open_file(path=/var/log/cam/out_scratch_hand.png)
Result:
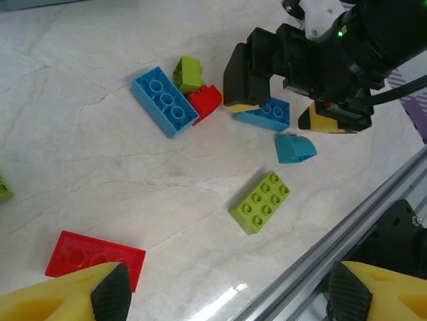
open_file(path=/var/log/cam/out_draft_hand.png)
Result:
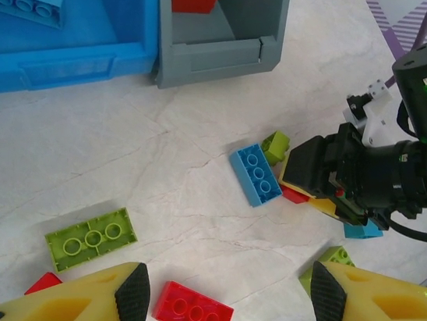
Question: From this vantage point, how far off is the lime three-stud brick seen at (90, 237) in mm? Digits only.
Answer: 248

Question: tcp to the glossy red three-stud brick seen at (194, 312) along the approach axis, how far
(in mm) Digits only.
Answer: 111

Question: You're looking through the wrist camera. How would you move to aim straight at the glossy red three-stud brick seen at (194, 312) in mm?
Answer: left 29; down 158

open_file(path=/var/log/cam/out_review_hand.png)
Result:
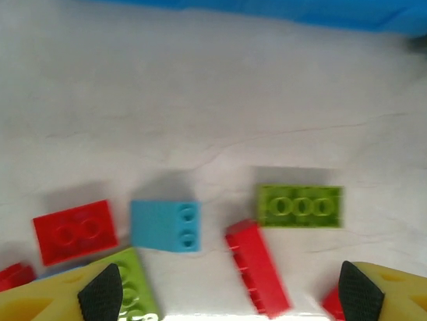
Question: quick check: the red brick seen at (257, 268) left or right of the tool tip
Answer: right

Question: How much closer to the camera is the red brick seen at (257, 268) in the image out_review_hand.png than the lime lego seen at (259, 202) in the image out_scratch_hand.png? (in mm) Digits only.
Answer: 98

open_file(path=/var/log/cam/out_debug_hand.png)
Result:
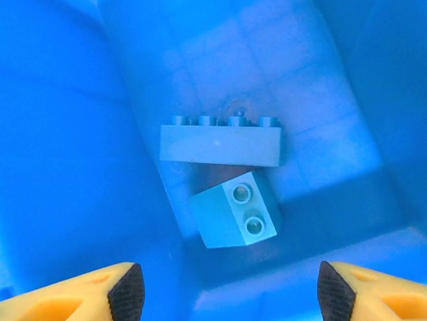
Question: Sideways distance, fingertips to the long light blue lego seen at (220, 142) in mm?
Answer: left 4

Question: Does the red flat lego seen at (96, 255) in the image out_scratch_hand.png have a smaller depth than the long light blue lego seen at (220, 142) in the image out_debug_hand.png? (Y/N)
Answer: N

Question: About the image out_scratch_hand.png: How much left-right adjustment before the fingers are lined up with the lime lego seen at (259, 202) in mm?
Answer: right 32

